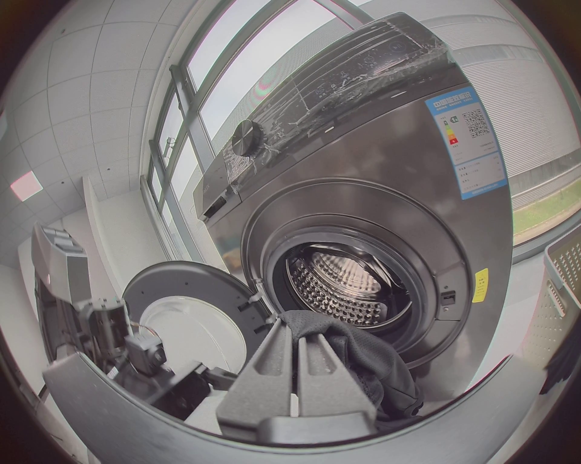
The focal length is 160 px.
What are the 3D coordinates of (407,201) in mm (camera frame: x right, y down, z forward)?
(131, -34, 152)

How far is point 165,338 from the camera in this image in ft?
0.948

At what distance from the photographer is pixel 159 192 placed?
8.849 feet

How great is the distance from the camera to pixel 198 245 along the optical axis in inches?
89.24

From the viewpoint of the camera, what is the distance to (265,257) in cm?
32.6

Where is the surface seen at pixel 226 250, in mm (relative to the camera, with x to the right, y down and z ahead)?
(-173, 51, 403)

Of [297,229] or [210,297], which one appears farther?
[210,297]

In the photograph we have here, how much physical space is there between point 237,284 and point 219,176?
0.253 meters

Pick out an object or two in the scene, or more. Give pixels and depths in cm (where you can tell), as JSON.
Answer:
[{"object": "drum", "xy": [345, 283], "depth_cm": 55.2}, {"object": "dark garment", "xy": [369, 363]}]

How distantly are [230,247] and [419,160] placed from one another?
403mm

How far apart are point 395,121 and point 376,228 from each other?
0.129 m

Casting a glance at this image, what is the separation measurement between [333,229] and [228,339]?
35.7cm

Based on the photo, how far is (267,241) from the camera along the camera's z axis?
1.011 ft

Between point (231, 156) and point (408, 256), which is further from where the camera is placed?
point (231, 156)

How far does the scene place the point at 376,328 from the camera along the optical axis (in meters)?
0.316

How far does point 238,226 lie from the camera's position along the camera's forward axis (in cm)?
33.1

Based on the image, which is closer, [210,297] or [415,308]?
[415,308]

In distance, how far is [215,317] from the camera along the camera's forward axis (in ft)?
1.081
